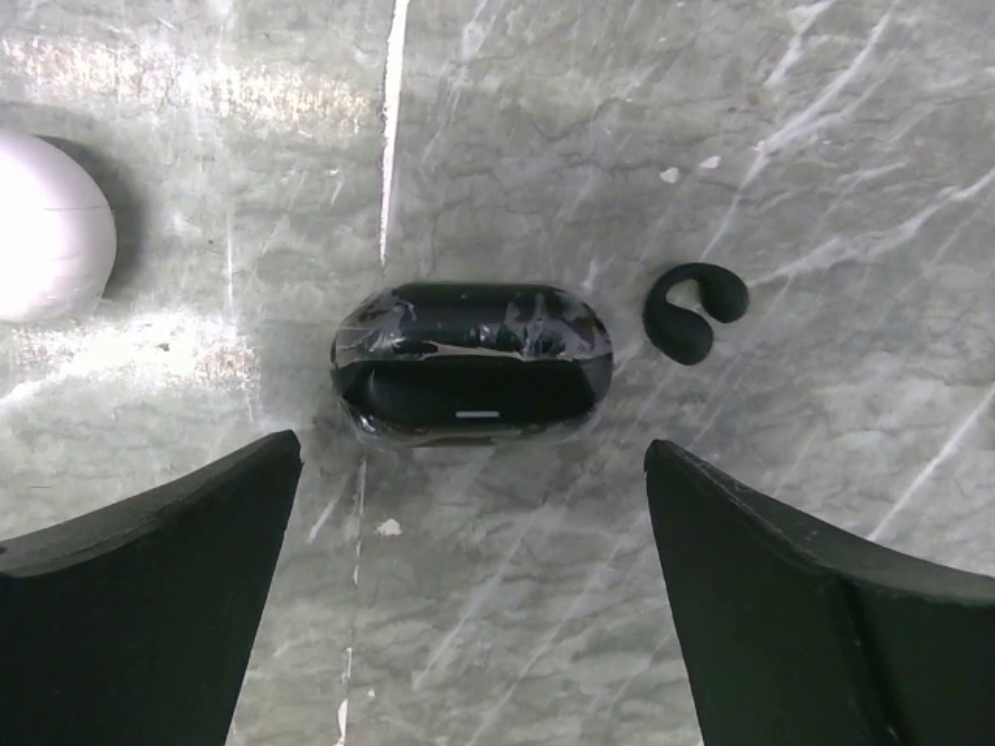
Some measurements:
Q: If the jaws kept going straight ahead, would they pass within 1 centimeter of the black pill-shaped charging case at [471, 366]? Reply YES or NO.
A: NO.
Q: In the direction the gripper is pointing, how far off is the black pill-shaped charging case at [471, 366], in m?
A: 0.006
